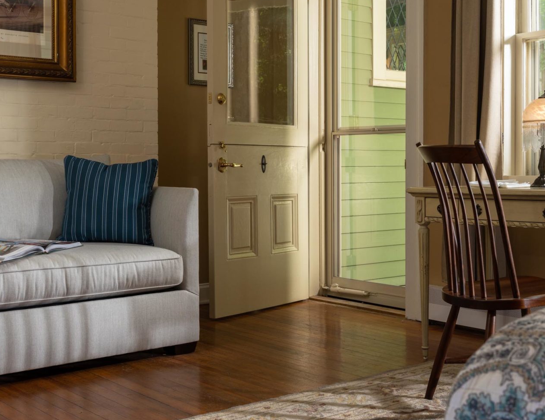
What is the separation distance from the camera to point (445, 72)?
4095mm

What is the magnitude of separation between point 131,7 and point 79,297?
2029 mm

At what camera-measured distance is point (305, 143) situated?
4868mm

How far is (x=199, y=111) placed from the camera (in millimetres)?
4953

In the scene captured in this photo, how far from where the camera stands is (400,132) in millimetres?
4625

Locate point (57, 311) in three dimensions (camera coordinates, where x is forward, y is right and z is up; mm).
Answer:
(3098, -878, -415)

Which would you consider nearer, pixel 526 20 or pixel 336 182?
pixel 526 20

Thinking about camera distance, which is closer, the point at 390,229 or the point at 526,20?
the point at 526,20

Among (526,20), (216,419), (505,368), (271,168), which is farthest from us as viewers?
(271,168)

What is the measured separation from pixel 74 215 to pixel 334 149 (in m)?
1.99

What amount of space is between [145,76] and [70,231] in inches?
51.1

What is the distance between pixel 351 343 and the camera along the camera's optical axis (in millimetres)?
3699

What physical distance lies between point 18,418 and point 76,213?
4.24 feet

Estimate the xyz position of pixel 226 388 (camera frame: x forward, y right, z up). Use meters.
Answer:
(2.92, -0.18, -0.69)

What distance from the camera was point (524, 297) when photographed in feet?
8.15

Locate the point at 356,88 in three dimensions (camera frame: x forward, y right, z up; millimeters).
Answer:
(4934, 542, 782)

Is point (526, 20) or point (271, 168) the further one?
point (271, 168)

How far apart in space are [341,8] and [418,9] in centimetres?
89

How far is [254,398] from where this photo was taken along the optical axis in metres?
2.77

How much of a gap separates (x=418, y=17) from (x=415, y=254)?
130 cm

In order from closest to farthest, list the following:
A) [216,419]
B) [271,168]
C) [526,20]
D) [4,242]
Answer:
[216,419] < [4,242] < [526,20] < [271,168]

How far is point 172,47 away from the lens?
15.7 ft

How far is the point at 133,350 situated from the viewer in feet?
11.0
